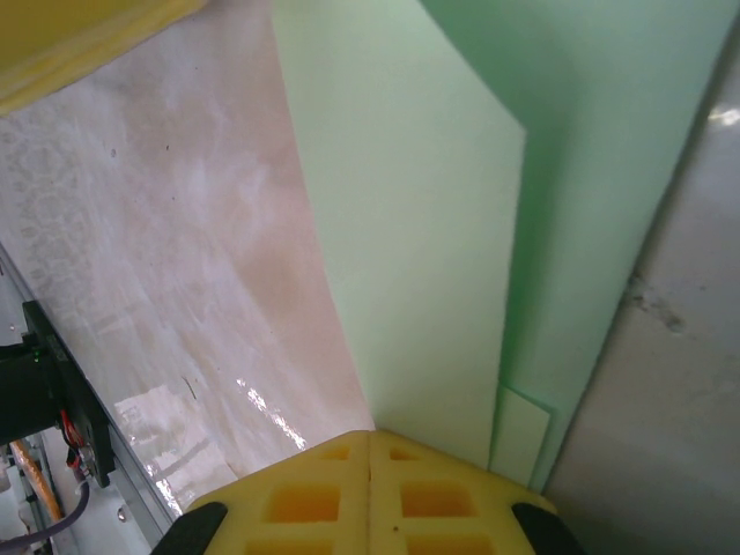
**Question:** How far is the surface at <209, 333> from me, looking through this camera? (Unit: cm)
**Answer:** The camera is 14.2 centimeters from the surface at <209, 333>.

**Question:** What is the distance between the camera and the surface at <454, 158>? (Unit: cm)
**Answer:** Estimated at 6.7 centimeters.

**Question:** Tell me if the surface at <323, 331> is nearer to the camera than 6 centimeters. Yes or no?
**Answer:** no

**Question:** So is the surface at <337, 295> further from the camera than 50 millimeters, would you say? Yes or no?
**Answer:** yes

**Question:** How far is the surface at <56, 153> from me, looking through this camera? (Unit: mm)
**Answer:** 230 millimeters from the camera.

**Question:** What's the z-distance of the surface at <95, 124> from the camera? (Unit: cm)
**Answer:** Its depth is about 17.6 centimeters.

